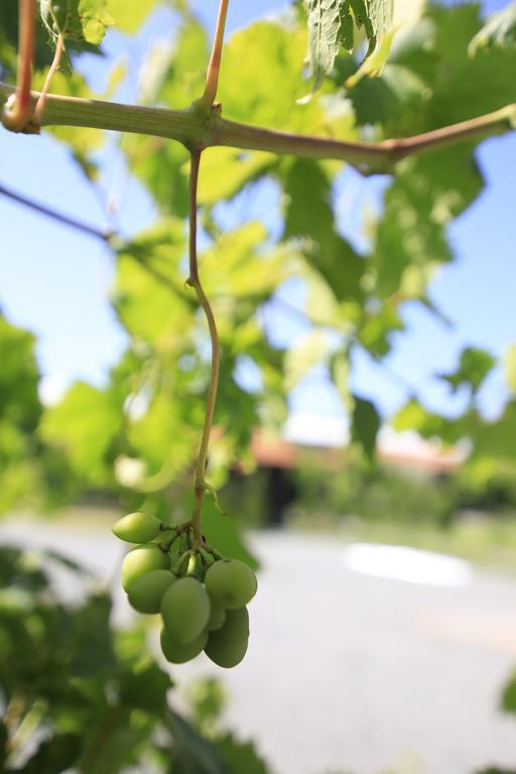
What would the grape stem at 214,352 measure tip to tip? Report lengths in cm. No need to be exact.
About 10 cm
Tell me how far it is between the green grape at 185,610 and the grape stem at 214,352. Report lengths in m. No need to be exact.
About 0.07 m
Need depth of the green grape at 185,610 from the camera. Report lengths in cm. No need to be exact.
About 27 cm
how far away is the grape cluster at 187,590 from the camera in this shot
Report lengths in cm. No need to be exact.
About 28 cm
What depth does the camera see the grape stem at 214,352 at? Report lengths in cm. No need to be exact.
About 29 cm
